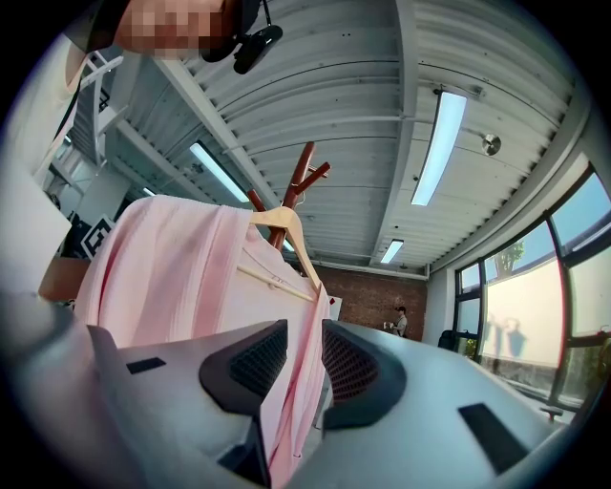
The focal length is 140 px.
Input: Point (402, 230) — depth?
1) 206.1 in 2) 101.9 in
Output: 2
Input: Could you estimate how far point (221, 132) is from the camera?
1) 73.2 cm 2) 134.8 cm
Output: 2
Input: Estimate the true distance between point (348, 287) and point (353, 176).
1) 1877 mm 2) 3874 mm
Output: 2
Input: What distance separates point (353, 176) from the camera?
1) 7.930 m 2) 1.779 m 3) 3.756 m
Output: 2
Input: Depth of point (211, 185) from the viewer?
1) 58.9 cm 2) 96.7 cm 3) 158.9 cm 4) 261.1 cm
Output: 4
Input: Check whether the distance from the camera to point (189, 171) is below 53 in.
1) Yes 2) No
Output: 2
